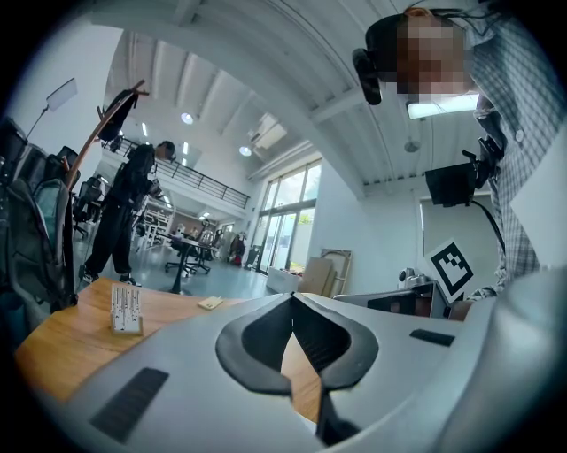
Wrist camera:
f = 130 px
Operator: Where along the depth axis is the point at (216, 181), counting from the camera (feet)?
Robot: 17.6
Operator: distance from camera to the point at (319, 203) (feet)?
Robot: 11.6
Operator: Which object lies further away from the lens, the point at (182, 209) or the point at (305, 212)?
Robot: point at (182, 209)
Operator: closer to camera: the point at (357, 169) or the point at (235, 249)?
Robot: point at (357, 169)
Operator: The point at (291, 143) is how far from the camera (feet)?
Robot: 14.5
